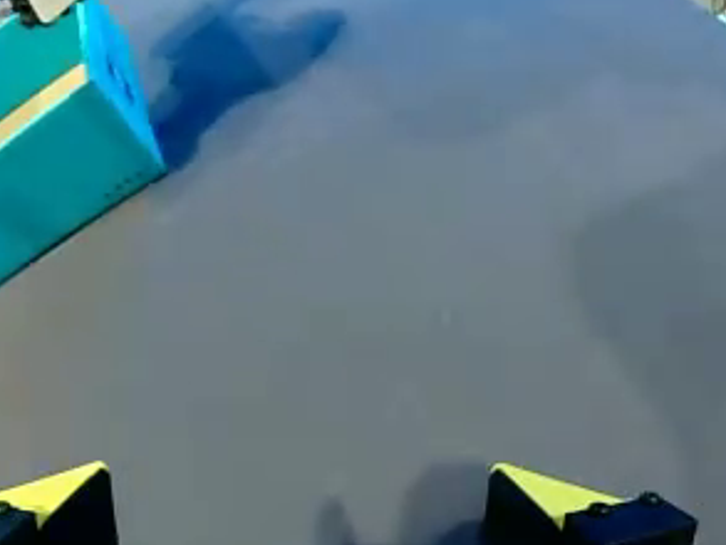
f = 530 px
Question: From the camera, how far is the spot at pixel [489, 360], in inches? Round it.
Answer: Its depth is about 14in.

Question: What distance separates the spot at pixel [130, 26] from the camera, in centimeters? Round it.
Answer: It's roughly 71cm from the lens.

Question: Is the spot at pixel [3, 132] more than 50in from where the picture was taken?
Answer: No.

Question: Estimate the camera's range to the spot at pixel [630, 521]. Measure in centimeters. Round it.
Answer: The spot at pixel [630, 521] sits about 7cm away.

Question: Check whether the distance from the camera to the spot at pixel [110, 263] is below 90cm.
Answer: Yes.

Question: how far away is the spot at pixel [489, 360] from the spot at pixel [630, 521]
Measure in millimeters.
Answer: I'd say 277mm.

